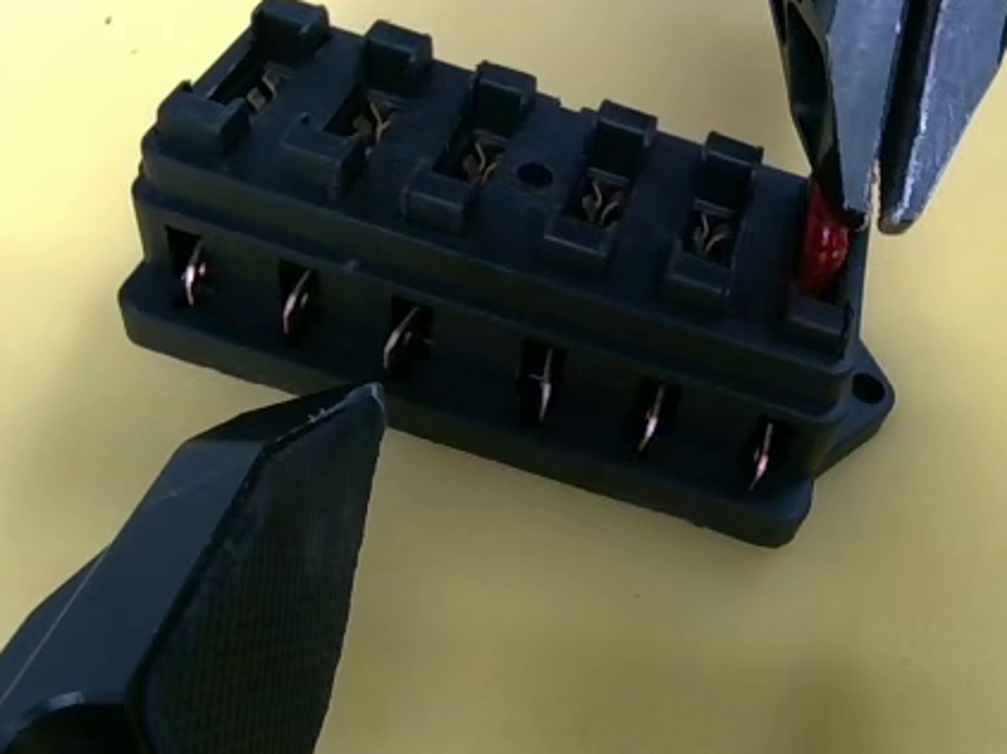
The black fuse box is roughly 48 mm across.
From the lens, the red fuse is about 114 mm away.
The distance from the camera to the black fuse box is 116 mm.
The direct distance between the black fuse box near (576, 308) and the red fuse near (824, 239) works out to 31 mm.
